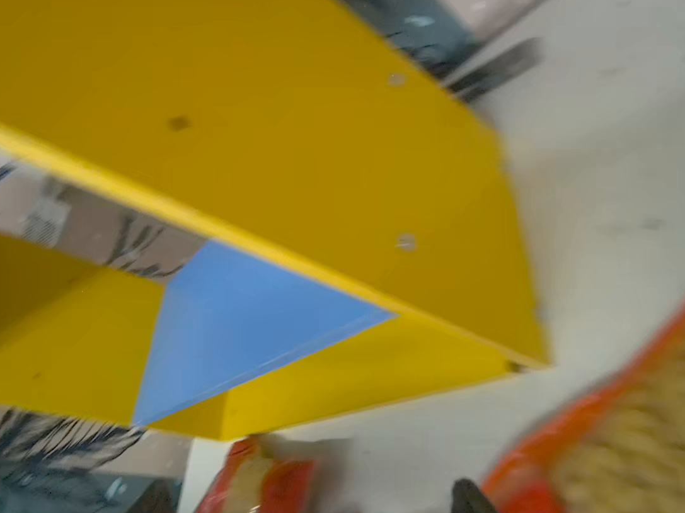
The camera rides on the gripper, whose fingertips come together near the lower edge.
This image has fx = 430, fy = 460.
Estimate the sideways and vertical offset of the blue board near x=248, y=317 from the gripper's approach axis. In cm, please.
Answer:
5.7 cm to the left, 12.1 cm down.
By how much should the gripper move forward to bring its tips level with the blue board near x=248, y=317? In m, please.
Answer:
0.249 m.
